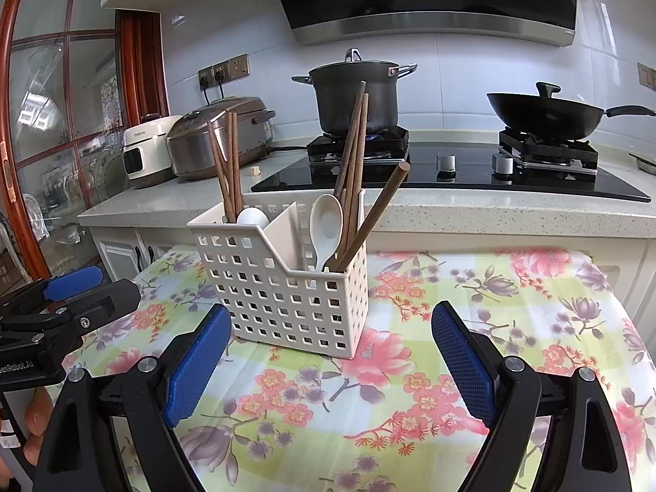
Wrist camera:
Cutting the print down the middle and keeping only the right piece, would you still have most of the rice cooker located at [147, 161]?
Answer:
no
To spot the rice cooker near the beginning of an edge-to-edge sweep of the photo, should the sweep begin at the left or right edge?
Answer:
left
